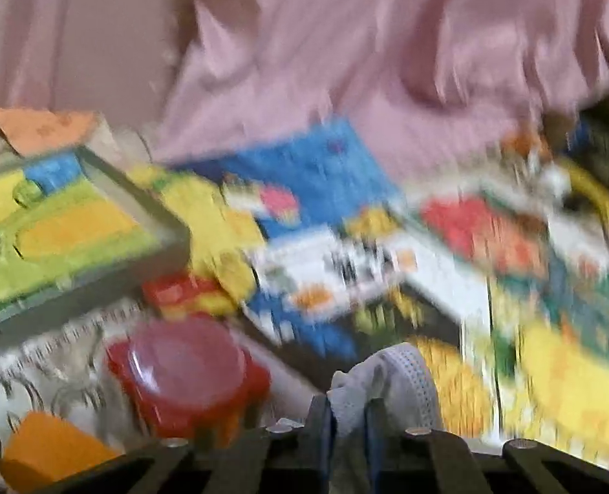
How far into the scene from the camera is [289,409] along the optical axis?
0.304m

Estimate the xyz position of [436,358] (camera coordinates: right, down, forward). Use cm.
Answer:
(11.2, 9.5, 39.4)

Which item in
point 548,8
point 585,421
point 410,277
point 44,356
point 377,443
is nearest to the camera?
point 377,443

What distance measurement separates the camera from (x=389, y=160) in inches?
27.25

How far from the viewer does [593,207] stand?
707mm

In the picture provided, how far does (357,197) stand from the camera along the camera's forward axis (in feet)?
1.947

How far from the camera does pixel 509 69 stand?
2.623 ft

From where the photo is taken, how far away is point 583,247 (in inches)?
24.59

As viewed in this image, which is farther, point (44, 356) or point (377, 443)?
point (44, 356)

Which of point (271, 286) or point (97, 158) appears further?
point (97, 158)

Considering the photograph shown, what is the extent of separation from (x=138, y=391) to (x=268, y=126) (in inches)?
18.76

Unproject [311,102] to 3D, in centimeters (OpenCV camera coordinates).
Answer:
(0.7, -21.2, 68.9)

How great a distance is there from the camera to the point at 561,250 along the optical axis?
0.613 meters

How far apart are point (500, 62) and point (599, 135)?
0.958ft

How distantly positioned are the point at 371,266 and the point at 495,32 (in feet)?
1.913

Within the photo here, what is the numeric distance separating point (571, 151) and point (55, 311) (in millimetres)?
883

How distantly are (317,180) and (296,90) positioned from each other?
0.162 metres

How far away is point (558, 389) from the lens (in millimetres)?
391

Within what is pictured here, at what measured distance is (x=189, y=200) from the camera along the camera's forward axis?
503 mm

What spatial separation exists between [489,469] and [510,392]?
339mm

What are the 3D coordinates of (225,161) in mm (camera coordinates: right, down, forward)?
(-99, -108, 593)

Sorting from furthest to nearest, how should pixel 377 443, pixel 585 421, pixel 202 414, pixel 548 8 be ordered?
1. pixel 548 8
2. pixel 585 421
3. pixel 202 414
4. pixel 377 443

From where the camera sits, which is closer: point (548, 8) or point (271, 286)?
point (271, 286)
